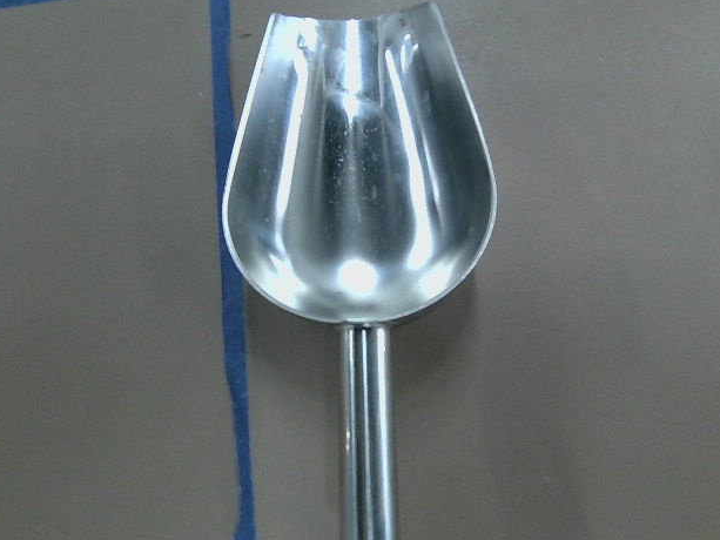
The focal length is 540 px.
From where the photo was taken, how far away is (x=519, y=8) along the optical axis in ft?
0.802

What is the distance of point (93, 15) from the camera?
261 mm

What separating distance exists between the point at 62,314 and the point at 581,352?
0.224 meters

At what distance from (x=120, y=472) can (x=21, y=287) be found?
3.71 inches

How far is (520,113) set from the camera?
0.778 ft

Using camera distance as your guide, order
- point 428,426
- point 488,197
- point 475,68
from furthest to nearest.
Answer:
point 475,68, point 428,426, point 488,197

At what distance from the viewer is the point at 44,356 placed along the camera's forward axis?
0.239 meters

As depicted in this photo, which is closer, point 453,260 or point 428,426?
point 453,260

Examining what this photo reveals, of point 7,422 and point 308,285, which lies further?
point 7,422

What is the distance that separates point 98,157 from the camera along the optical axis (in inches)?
9.86

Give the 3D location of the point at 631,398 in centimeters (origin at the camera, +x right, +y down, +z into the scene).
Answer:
(10.9, 5.2, 21.7)

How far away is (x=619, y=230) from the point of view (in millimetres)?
227

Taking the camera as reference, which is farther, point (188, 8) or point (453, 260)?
point (188, 8)

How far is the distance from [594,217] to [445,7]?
4.58 inches

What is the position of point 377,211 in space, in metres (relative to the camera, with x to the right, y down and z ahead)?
(0.007, -0.023, 0.213)

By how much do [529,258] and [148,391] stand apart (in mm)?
171

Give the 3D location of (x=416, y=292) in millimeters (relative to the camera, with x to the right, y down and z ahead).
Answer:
(21, 9, 202)

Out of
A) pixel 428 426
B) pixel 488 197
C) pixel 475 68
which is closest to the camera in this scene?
pixel 488 197

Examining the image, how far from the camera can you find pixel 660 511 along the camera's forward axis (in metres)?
0.210

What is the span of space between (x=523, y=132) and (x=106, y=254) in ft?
0.631

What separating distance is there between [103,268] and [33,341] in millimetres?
44

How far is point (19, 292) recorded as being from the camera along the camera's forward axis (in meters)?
0.244

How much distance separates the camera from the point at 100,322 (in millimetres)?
239
